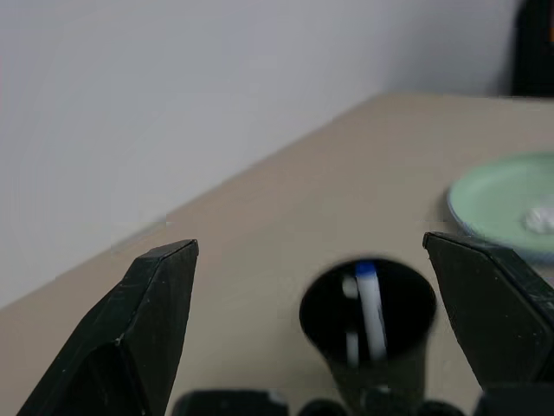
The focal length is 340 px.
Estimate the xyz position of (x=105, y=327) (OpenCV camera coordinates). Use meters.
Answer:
(-0.031, 0.021, 0.061)

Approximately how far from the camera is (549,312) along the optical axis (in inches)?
2.40

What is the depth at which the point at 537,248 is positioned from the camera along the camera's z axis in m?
0.320

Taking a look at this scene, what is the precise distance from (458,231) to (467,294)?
34.1cm

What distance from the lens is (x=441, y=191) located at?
451 mm

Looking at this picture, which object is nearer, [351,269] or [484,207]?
[351,269]

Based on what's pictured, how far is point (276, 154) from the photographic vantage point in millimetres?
689

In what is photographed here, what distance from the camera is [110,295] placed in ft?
0.224

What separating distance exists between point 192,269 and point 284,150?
61.3 centimetres

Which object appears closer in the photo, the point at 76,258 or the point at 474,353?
the point at 474,353

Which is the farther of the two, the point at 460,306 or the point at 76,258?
the point at 76,258

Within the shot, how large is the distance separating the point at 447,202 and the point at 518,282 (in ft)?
1.312

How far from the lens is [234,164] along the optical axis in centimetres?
70.3

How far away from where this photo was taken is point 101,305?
0.066m

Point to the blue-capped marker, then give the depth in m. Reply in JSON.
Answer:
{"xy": [370, 303], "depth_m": 0.225}

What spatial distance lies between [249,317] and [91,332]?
32.1 cm

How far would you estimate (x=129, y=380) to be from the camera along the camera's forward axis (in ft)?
0.205

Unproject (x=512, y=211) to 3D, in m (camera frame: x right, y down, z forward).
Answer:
(0.264, 0.001, 0.378)
